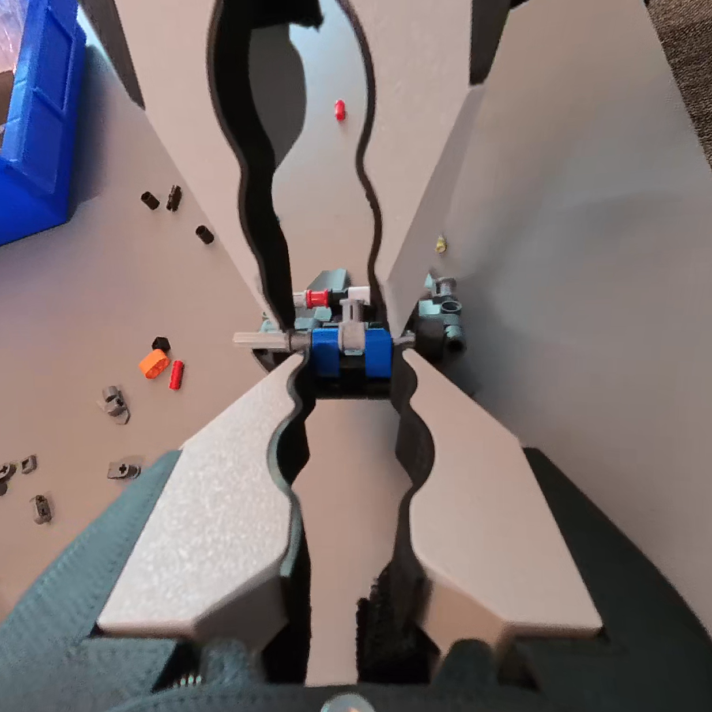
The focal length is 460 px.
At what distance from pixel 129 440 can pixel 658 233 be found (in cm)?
26.6

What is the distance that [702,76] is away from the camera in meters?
1.085

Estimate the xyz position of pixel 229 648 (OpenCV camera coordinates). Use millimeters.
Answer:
(-16, 37, 55)

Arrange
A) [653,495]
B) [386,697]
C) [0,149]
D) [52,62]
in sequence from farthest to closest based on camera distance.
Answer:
[52,62] → [0,149] → [653,495] → [386,697]

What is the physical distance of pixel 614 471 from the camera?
17.1 centimetres

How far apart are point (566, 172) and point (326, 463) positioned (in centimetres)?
17.5

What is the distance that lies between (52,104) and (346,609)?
1.118 feet

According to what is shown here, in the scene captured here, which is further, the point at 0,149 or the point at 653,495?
the point at 0,149

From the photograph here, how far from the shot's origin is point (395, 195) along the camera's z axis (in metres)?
0.106

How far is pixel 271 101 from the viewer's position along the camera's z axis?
13.4 cm

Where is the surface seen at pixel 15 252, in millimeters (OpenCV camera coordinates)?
(-232, -67, 325)

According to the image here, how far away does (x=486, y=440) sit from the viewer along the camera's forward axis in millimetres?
94

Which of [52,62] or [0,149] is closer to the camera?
[0,149]

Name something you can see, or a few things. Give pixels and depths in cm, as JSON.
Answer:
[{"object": "grey table", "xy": [577, 388], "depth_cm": 18.6}, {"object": "red pin", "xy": [339, 110], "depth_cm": 27.8}, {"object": "small lego assembly", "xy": [349, 351], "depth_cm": 14.2}]

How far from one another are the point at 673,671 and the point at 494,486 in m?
0.035

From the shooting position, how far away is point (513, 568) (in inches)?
2.63

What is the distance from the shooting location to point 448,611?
6.4cm

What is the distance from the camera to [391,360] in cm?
13.9
